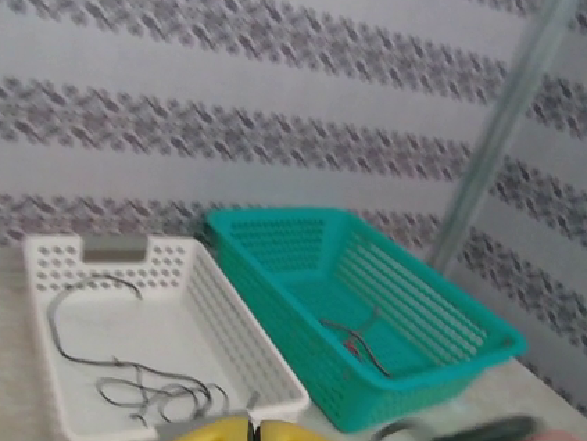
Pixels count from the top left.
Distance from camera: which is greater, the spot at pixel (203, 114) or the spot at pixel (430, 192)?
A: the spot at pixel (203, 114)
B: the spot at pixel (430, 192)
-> B: the spot at pixel (430, 192)
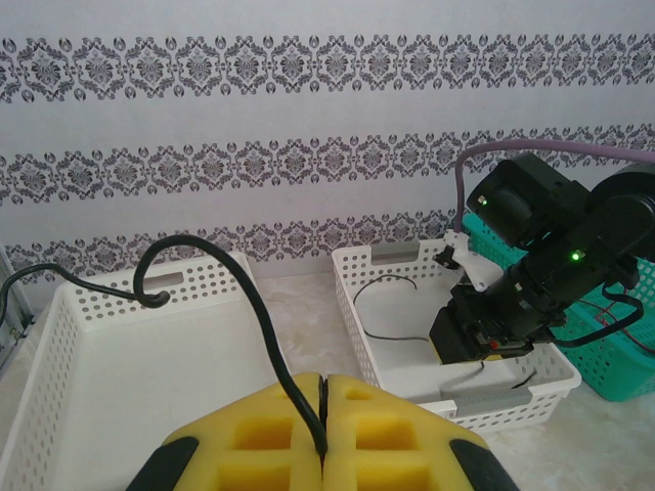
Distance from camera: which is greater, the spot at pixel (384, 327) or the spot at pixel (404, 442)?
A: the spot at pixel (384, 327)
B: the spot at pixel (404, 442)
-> A: the spot at pixel (384, 327)
